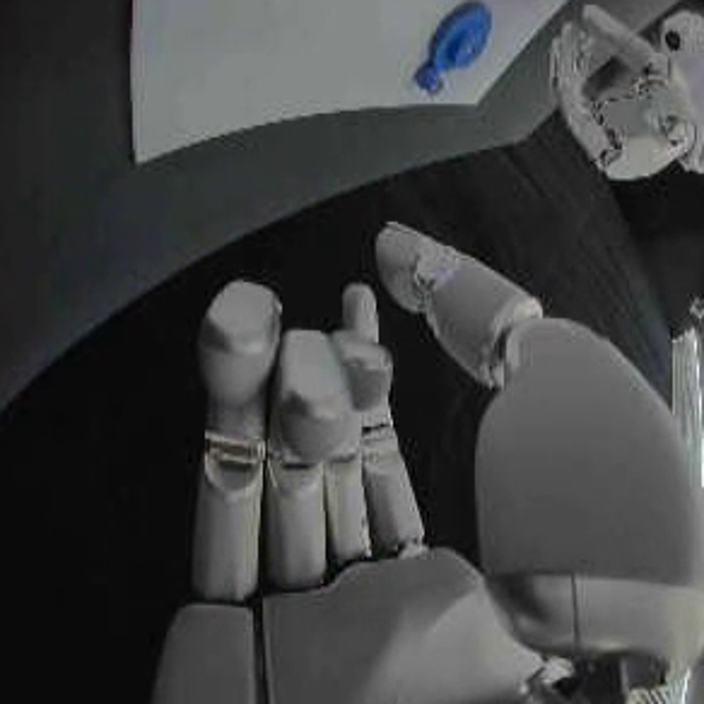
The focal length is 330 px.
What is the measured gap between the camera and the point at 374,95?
0.244 metres

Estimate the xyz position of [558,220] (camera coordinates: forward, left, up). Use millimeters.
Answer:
(1336, -998, 545)

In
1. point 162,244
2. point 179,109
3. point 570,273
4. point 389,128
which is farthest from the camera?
point 570,273

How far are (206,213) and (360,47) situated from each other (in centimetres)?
15.3

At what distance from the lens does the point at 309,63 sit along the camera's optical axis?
177 mm

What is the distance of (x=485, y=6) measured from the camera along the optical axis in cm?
19.3

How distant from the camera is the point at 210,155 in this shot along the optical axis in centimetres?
19.9

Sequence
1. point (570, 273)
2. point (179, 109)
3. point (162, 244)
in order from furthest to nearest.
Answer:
point (570, 273), point (162, 244), point (179, 109)

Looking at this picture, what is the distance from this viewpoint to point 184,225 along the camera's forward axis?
0.236 metres

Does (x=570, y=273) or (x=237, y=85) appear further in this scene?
(x=570, y=273)

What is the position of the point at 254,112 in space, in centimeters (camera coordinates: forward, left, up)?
(18.5, 6.7, 12.0)

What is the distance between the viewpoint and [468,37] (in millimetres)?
207

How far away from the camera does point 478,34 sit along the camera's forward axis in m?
0.207

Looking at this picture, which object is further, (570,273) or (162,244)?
(570,273)

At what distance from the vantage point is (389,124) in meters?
0.308

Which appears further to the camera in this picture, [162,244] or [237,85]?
[162,244]

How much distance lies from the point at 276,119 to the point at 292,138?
0.038m

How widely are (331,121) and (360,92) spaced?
0.107 feet

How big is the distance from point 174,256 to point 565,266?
153.8 centimetres

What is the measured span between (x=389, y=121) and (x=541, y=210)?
1.342 m

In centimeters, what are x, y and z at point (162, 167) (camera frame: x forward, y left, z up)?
(17.6, 12.1, 8.9)

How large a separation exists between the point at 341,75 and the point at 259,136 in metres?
0.067

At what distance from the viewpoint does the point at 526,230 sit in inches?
47.46
